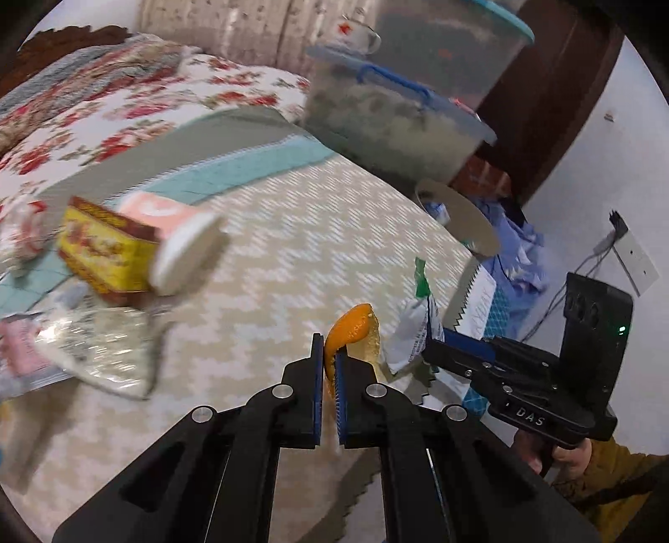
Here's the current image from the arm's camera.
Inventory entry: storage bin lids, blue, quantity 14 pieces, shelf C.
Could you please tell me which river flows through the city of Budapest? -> The Danube flows through Budapest.
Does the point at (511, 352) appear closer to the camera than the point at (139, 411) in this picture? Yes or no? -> No.
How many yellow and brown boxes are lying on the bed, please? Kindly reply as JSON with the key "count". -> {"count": 1}
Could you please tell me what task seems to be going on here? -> A gripper seems to be picking up an orange item from among assorted packets and containers on a bed.
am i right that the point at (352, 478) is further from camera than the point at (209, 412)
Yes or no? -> Yes.
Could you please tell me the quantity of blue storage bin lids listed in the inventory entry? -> 14 pieces
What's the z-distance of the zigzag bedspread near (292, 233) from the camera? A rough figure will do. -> 26 cm.
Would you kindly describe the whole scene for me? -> A black gripper reaches over a bed with a patterned cover, holding something orange between its jaws. Assorted packets, a yellow and brown box and a pale container lie on the left of the bed. Behind it are stacked clear storage bins, a round bin and a wall socket, and a second handheld gripper device is visible at the right.
